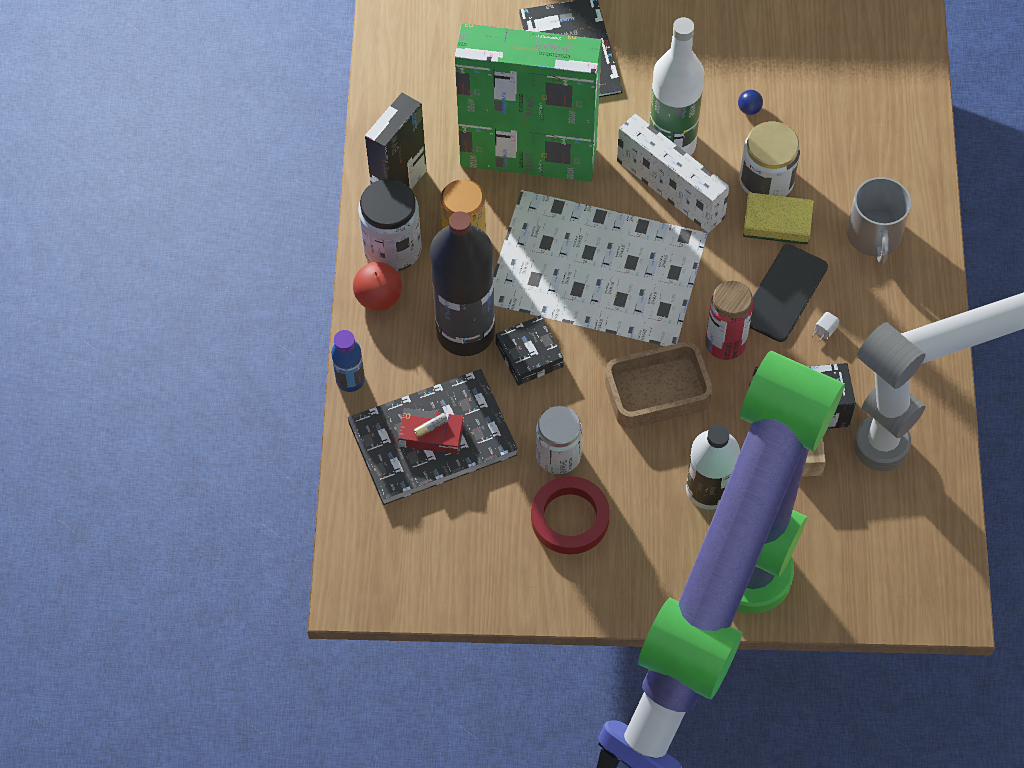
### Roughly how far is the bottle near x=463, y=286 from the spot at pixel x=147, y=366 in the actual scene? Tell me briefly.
Around 1.14 m, point to point.

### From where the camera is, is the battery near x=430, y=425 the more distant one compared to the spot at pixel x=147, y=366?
No

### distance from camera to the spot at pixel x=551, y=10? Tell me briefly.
3.57 m.

